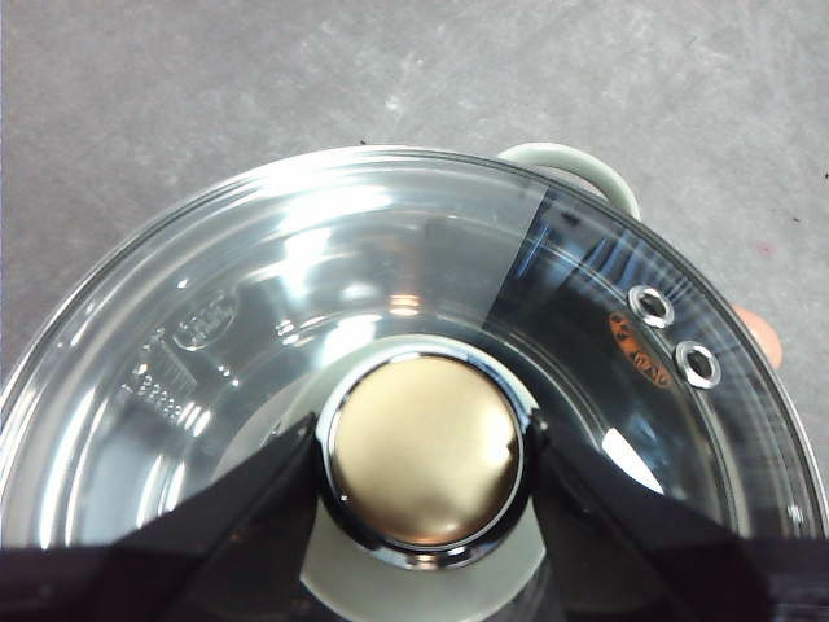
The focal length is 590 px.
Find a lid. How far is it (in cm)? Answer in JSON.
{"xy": [320, 266], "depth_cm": 23.0}
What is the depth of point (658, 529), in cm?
8.1
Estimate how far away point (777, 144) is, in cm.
41.9
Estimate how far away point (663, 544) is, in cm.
7.5
